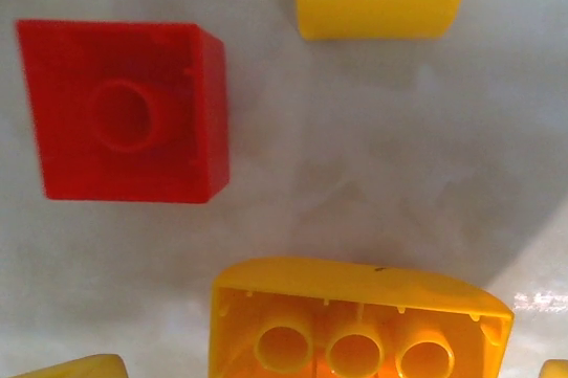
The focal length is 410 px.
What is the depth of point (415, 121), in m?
0.098
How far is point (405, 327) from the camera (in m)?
0.096
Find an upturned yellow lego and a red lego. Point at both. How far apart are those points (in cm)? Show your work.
Upturned yellow lego: pixel (356, 346), depth ≈ 9.5 cm
Red lego: pixel (126, 110), depth ≈ 7.8 cm
Offset in the image plane ≈ 6.7 cm
Depth offset = 9.5 - 7.8 = 1.7 cm
Straight-line distance = √(offset in the image plane² + depth offset²) = √(6.7² + 1.7²) = 6.9 cm
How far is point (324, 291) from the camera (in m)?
0.086
